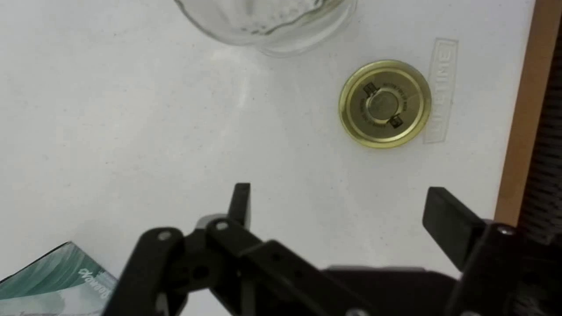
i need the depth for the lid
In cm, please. It's 24.2 centimeters away.
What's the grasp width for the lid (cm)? roughly 6.6 centimeters
